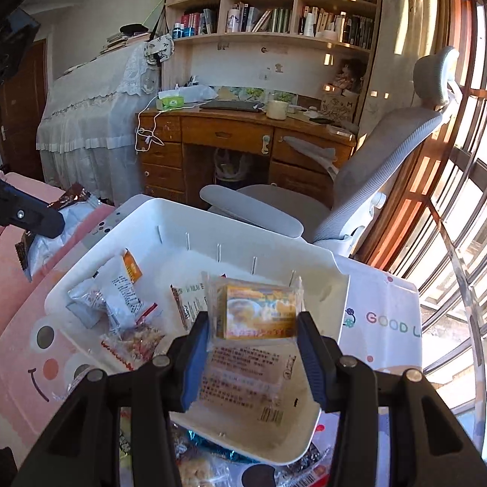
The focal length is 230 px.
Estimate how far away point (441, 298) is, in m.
0.905
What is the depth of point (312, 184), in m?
0.987
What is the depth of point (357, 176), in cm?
58.8
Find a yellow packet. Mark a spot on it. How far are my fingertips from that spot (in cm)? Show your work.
Where the fingertips would meet: pixel (255, 320), depth ≈ 12.9 cm
Yellow packet: pixel (259, 312), depth ≈ 11.1 cm
Forward = object depth − fingertip depth = 11.1 − 12.9 = -1.8 cm
Right of the fingertips ≈ 0.1 cm
Down from the fingertips ≈ -0.9 cm
Straight-line distance = √(forward² + right² + down²) = √((-1.8)² + 0.1² + (-0.9)²) = 2.0 cm
